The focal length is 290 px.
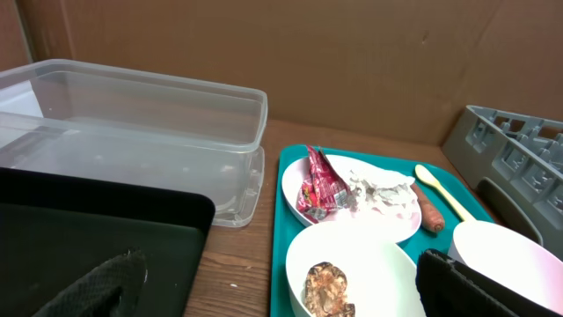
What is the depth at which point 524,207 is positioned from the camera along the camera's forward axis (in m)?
0.387

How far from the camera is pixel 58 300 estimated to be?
60mm

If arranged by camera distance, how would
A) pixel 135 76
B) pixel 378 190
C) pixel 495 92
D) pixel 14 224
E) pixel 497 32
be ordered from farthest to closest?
pixel 495 92
pixel 497 32
pixel 135 76
pixel 378 190
pixel 14 224

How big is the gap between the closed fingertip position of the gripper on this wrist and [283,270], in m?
0.198

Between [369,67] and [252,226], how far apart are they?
390 mm

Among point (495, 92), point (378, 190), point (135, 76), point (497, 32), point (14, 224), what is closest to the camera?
point (14, 224)

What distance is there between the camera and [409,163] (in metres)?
0.496

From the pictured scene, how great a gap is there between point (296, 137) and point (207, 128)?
0.174 metres

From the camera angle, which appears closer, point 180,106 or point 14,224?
point 14,224

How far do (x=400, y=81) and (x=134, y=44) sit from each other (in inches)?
20.82

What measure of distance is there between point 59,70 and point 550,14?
793 millimetres

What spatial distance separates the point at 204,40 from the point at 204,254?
414 millimetres

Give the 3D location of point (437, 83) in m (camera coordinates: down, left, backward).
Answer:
(-0.149, -0.305, -0.556)

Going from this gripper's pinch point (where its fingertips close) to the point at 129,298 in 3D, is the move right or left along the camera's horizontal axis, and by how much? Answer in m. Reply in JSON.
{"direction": "left", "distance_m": 0.046}

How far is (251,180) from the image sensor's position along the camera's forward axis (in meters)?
0.397

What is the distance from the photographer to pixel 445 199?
1.430 ft

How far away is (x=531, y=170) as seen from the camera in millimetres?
393

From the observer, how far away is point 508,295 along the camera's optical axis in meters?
0.063

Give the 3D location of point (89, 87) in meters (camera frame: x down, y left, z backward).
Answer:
(-0.108, 0.290, -0.426)

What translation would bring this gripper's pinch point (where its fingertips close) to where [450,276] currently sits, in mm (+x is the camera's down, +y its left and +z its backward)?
(-2, -47, 18)

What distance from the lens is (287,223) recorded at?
0.341m

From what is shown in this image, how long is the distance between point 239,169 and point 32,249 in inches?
8.00

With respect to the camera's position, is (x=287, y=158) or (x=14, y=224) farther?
(x=287, y=158)

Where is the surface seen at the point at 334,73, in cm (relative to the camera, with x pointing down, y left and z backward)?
(-16.7, -10.3, -55.7)

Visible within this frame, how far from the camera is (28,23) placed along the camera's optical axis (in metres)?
0.561

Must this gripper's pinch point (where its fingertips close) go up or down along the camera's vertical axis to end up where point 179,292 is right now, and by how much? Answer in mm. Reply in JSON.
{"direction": "down", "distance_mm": 83}

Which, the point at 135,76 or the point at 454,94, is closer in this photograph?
the point at 135,76
